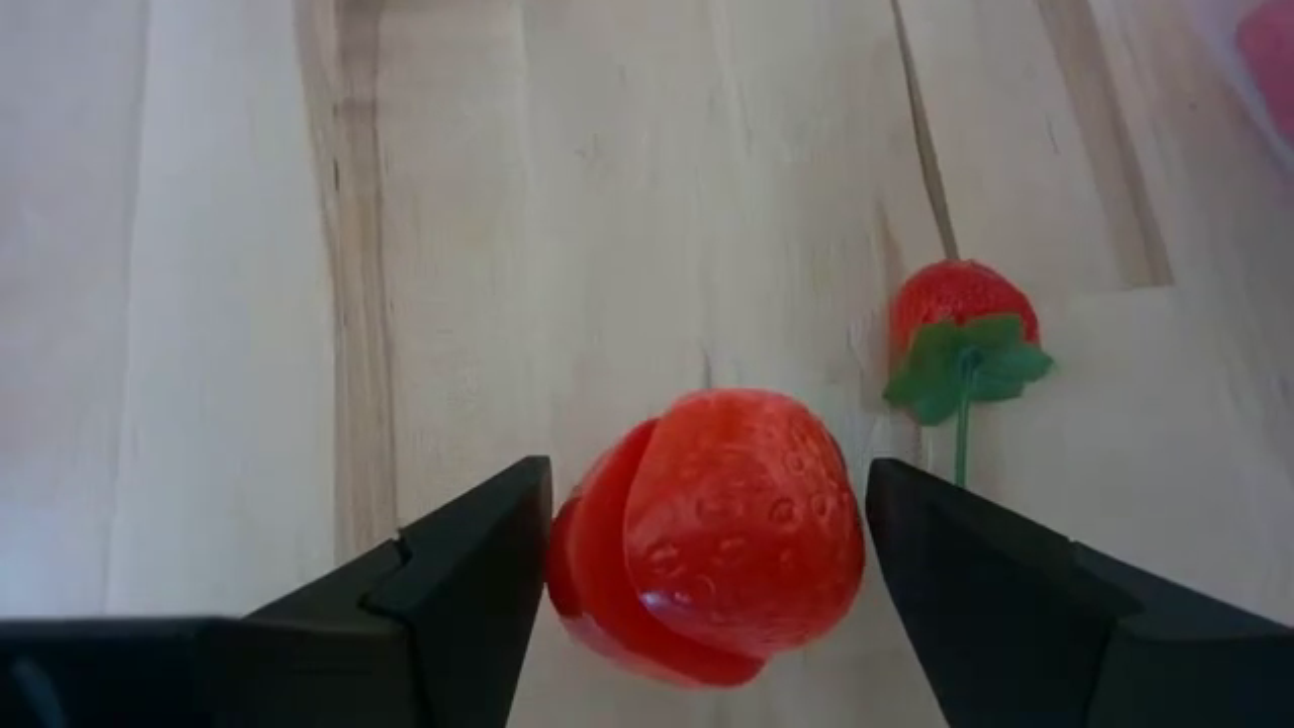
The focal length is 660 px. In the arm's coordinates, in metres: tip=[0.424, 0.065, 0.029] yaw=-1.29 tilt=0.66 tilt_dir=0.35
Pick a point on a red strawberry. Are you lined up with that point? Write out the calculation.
Red strawberry: pixel (708, 534)
Where the gripper would land if it went straight down: (713, 485)
Offset right in the picture ≈ -0.002 m
Offset up in the picture ≈ -0.009 m
Picture right, in the arm's axes = (cos(yaw), sin(yaw)) = (cos(-1.29), sin(-1.29)) = (0.277, -0.961)
Picture up, in the arm's axes = (-sin(yaw), cos(yaw)) = (0.961, 0.277)
Move = offset right × picture right + offset up × picture up = -0.002 × (0.277, -0.961) + (-0.009) × (0.961, 0.277) = (-0.009, -0.001) m
Goal = tip + move = (0.424, 0.065) + (-0.009, -0.001) = (0.415, 0.064) m
Length of the move = √((-0.009)² + (-0.001)²) = 0.009 m
Lined up (within 0.02 m)? 0.009 < 0.02, so yes
